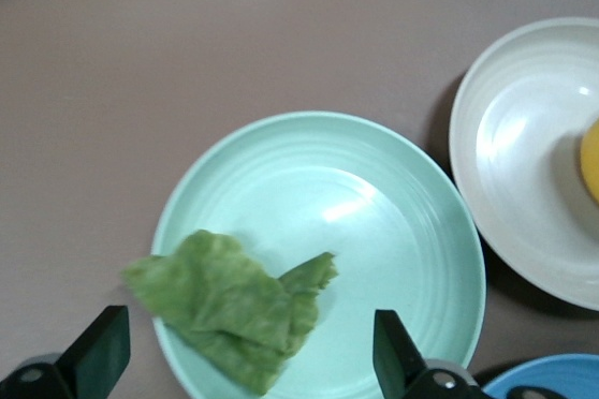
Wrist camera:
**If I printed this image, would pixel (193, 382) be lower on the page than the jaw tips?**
Yes

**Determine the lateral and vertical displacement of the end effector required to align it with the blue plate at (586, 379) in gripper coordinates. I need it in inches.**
Right: 7.8 in and down: 2.8 in

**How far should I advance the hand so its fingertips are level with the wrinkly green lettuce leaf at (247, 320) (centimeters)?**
7.6 cm

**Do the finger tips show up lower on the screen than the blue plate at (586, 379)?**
No

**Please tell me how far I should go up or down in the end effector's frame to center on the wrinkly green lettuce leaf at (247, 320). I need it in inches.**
Down: 1.2 in

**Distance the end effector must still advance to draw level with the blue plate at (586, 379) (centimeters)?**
8.1 cm

